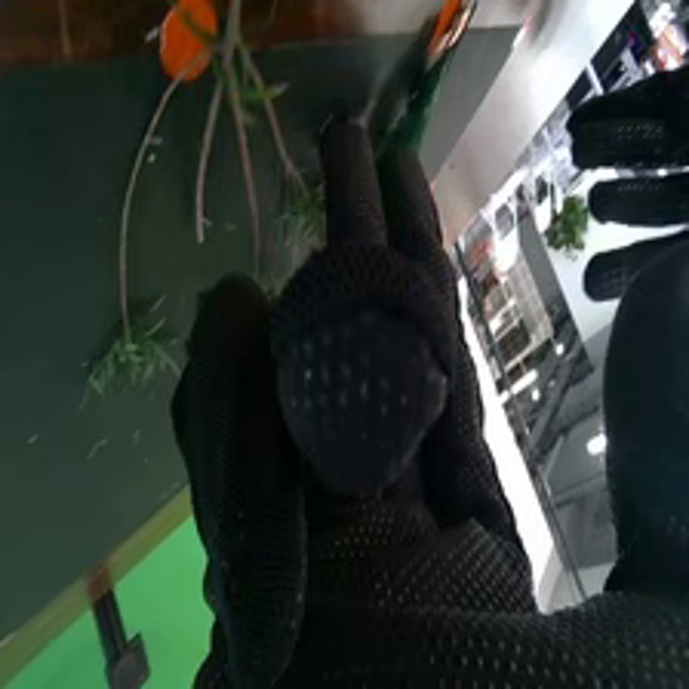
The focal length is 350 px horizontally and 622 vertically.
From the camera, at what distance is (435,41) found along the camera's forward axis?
0.491ft

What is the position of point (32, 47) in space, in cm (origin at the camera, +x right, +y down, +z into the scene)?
(-5.9, -3.1, 6.4)

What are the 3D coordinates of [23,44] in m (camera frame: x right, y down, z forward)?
(-0.059, -0.031, 0.063)

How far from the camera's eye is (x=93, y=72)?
0.236 ft

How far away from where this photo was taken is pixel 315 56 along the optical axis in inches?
4.31

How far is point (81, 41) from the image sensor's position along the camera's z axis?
0.068m

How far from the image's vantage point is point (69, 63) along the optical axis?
6.9cm

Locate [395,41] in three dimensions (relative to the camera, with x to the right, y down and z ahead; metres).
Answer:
(0.018, -0.065, 0.132)

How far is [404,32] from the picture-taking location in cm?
13.3

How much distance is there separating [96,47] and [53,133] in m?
0.015

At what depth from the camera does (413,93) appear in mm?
160

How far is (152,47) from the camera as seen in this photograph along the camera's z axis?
7.7 cm

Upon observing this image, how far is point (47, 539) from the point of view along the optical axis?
18.3cm
